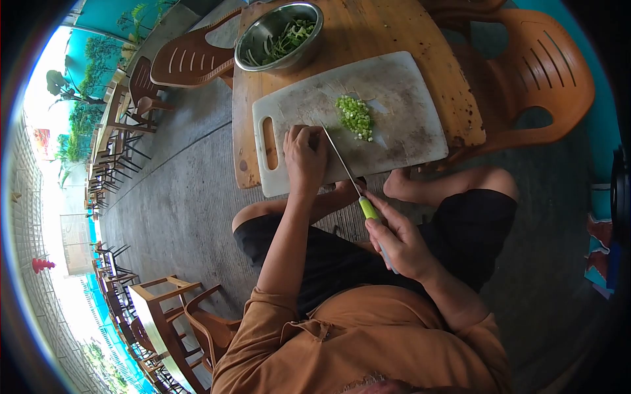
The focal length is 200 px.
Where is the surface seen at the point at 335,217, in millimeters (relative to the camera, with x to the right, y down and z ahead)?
(78, 105, 1007)

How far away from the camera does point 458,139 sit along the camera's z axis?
30.8 cm

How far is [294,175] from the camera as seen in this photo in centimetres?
36.1

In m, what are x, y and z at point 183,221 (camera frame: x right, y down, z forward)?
(-1.178, 0.215, 1.446)

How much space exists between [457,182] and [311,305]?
1.530 feet

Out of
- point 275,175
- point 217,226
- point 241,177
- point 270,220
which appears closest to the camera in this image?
point 275,175

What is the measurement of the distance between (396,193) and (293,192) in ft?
1.398

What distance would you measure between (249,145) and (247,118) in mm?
76

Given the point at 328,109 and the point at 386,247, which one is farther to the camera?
the point at 328,109

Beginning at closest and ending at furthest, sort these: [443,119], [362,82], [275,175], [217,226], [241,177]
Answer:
[443,119] → [362,82] → [275,175] → [241,177] → [217,226]

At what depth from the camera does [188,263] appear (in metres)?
1.459

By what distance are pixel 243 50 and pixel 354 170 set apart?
1.371ft

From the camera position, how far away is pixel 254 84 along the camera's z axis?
0.469m

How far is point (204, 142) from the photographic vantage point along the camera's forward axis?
1341 mm

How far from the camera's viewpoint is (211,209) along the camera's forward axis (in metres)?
1.313

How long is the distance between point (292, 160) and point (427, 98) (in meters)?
0.288

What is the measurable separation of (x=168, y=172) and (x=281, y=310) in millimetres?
1897

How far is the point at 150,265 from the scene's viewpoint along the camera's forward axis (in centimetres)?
187.8

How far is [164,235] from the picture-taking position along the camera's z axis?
1.617m

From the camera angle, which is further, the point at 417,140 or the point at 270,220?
the point at 270,220

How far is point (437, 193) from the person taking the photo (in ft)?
1.582

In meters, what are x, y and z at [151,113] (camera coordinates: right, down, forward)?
(-2.006, -0.981, 1.614)

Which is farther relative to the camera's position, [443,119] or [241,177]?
[241,177]
